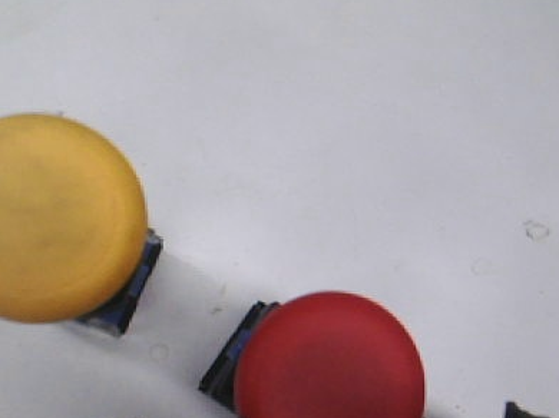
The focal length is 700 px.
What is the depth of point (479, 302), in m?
0.228
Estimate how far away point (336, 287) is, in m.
0.217
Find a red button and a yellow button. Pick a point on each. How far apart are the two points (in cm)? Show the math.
Red button: at (330, 377), depth ~ 13.8 cm
Yellow button: at (37, 216), depth ~ 12.8 cm
Offset in the image plane ~ 6.1 cm
Depth offset = 13.8 - 12.8 = 1.0 cm
Straight-line distance = sqrt(offset in the image plane**2 + depth offset**2) = sqrt(6.1**2 + 1.0**2) = 6.2 cm
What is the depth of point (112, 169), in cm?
13.2
